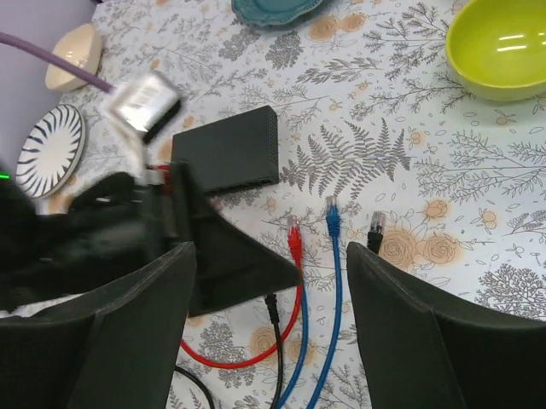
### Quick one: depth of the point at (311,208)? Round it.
39cm

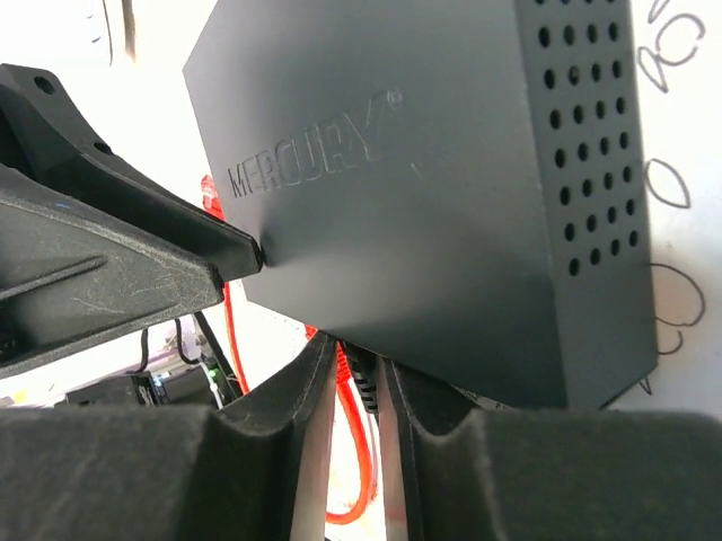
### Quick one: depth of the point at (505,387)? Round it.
7cm

